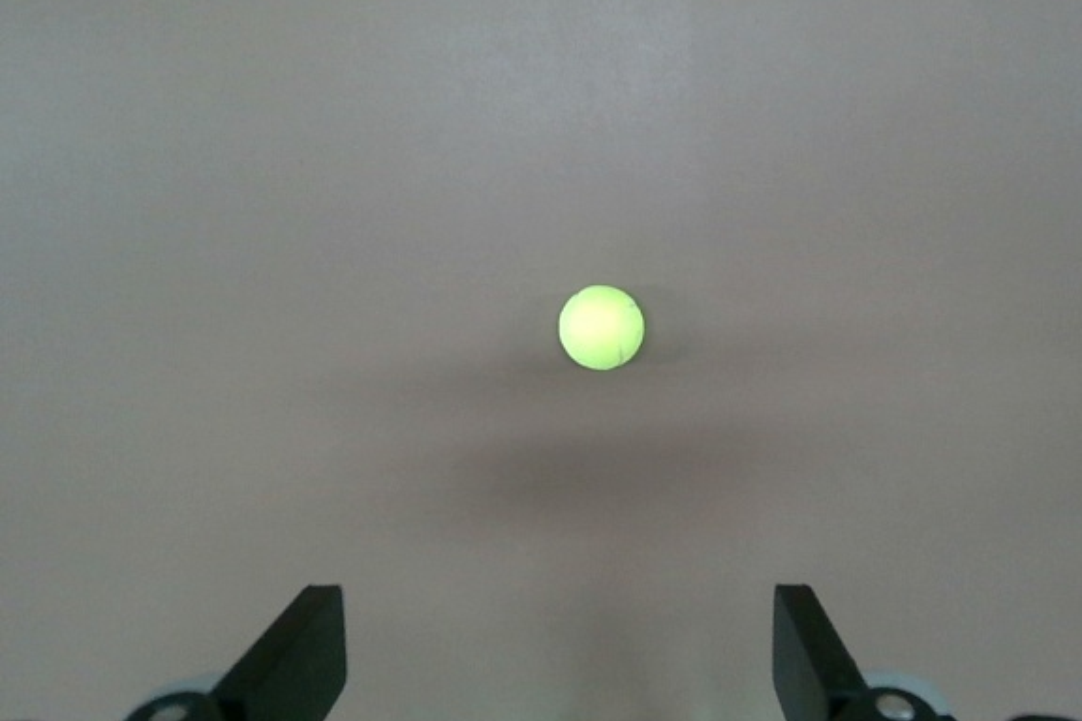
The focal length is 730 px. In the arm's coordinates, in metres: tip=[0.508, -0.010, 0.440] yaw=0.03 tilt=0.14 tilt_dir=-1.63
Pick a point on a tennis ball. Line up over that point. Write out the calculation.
Tennis ball: pixel (603, 318)
Spot straight below the gripper: (599, 284)
Gap right in the image ≈ 0.003 m
Gap up in the image ≈ -0.021 m
Image right, in the arm's axes = (cos(yaw), sin(yaw)) = (cos(0.03), sin(0.03)) = (1.000, 0.030)
Image up, in the arm's axes = (-sin(yaw), cos(yaw)) = (-0.030, 1.000)
Move = gap right × image right + gap up × image up = 0.003 × (1.000, 0.030) + (-0.021) × (-0.030, 1.000) = (0.004, -0.021) m
Target = tip + move = (0.508, -0.010) + (0.004, -0.021) = (0.512, -0.031) m
Distance to move = √(0.004² + (-0.021)²) = 0.021 m
Lined up already (within 0.02 m)? 0.021 ≥ 0.02, so no
